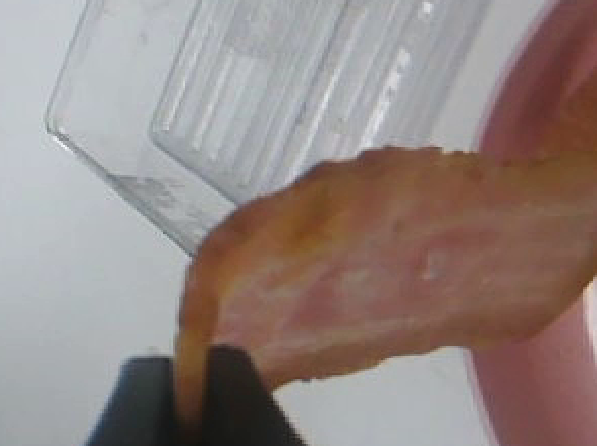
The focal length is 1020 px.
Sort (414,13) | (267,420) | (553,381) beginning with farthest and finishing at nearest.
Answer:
(414,13), (553,381), (267,420)

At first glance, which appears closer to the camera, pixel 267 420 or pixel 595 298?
pixel 267 420

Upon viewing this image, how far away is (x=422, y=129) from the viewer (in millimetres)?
351

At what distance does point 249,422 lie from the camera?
0.099 metres

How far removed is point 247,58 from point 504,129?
0.144 meters

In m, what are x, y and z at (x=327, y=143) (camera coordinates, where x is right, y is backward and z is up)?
(0.010, -0.377, 0.029)

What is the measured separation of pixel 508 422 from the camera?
28.8 cm

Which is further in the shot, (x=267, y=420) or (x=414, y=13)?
(x=414, y=13)

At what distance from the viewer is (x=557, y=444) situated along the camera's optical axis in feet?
0.948

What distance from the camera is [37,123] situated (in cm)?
51.0

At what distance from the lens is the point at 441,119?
0.346 m

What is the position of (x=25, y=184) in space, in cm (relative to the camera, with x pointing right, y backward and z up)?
(-14.0, -51.1, 2.0)

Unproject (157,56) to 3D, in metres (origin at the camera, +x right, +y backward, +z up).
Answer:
(-0.062, -0.444, 0.074)

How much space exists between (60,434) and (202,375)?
15.01 inches

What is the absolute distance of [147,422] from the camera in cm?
9.9

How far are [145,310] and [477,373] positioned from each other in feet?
0.610

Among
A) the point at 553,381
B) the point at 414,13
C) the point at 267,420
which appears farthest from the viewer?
the point at 414,13

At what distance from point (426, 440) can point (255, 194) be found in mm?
116

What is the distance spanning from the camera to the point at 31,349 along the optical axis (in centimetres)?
49.2

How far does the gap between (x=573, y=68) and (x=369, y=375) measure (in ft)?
0.406

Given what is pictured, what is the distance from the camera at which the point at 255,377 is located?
11.0 cm

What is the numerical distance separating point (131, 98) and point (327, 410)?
0.561 feet
